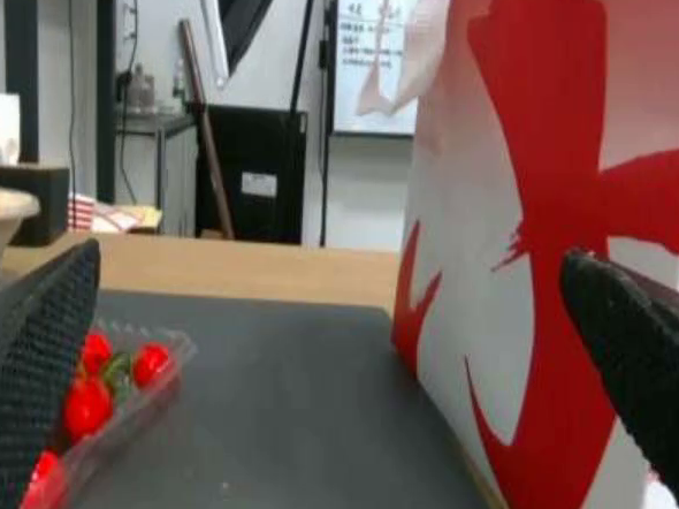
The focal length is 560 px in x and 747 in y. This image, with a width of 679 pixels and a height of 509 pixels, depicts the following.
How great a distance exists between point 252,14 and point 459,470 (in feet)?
3.73

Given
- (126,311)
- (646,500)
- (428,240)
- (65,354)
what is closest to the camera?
(65,354)

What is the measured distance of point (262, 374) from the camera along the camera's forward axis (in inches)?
17.48

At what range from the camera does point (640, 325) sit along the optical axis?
107 mm

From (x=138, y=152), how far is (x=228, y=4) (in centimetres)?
65.8

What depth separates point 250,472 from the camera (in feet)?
1.09

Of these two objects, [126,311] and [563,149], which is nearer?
[563,149]

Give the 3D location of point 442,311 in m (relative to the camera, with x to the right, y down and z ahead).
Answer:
(0.070, 0.030, 0.400)

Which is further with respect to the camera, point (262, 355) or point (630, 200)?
point (262, 355)

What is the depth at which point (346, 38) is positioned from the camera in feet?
8.11

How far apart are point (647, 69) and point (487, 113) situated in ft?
0.36

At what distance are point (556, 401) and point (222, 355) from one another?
0.28m

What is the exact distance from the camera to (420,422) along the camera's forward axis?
0.41 meters

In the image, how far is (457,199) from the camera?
0.37 metres

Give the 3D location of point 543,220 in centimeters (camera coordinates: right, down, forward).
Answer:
(9.8, -1.3, 28.3)

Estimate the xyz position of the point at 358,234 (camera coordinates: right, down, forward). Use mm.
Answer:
(88, -78, 2868)

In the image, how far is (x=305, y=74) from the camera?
266.7 cm

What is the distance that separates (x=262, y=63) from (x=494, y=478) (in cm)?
247.6

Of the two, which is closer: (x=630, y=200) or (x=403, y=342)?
(x=630, y=200)

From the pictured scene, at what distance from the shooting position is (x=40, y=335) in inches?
3.64

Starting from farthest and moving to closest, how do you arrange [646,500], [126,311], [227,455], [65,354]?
1. [126,311]
2. [227,455]
3. [646,500]
4. [65,354]

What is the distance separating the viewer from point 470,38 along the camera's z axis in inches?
13.47

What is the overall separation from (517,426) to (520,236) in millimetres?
76
